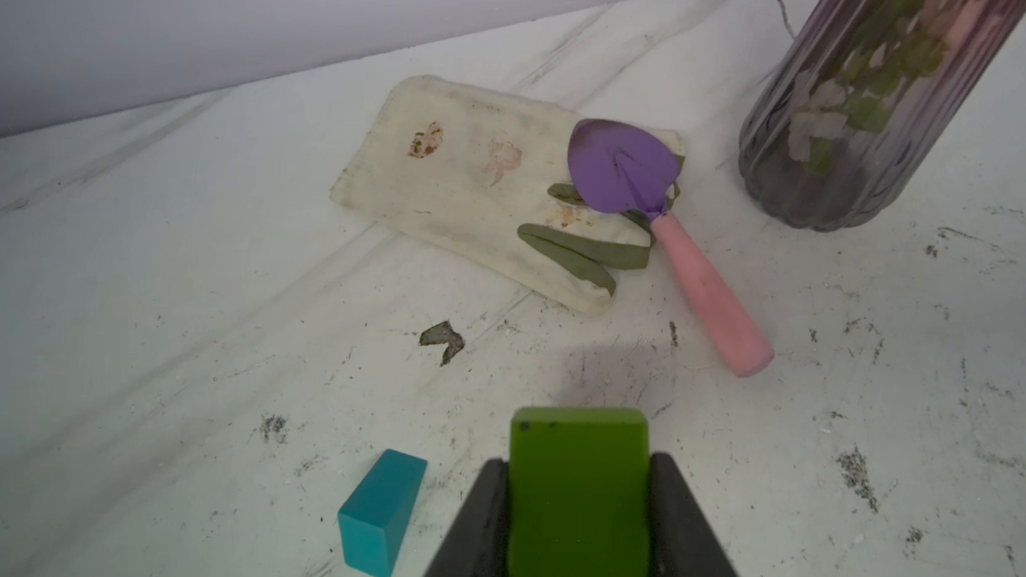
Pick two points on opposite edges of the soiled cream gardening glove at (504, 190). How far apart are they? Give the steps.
Real span ≈ 13.3 cm
Endpoints: (474, 259), (544, 102)
Span in pixels = √((544 - 474)² + (259 - 102)²) = 172 px
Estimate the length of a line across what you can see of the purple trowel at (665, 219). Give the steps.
Real span ≈ 18.2 cm
Endpoints: (579, 122), (749, 314)
Span in pixels = √((749 - 579)² + (314 - 122)²) = 256 px
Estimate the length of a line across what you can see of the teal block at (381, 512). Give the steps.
Real span ≈ 3.5 cm
Endpoints: (346, 501), (408, 521)
Span in pixels = √((408 - 346)² + (521 - 501)²) = 65 px
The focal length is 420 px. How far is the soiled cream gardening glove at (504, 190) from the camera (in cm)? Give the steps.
Distance from the camera = focal length · real span / span in pixels = 420 · 13.3 / 172 = 32.5 cm
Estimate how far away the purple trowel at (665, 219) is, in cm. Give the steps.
Distance from the camera = focal length · real span / span in pixels = 420 · 18.2 / 256 = 29.9 cm
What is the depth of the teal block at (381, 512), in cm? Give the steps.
Distance from the camera = focal length · real span / span in pixels = 420 · 3.5 / 65 = 22.6 cm
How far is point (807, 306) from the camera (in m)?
0.263
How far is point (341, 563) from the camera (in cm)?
23.9
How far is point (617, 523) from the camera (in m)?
0.082
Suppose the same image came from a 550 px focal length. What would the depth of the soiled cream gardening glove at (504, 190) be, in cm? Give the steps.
Distance from the camera = focal length · real span / span in pixels = 550 · 13.3 / 172 = 42.5 cm
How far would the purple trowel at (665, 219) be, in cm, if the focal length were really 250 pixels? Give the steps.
Distance from the camera = focal length · real span / span in pixels = 250 · 18.2 / 256 = 17.8 cm
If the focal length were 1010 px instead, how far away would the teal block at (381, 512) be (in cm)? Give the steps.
Distance from the camera = focal length · real span / span in pixels = 1010 · 3.5 / 65 = 54.4 cm
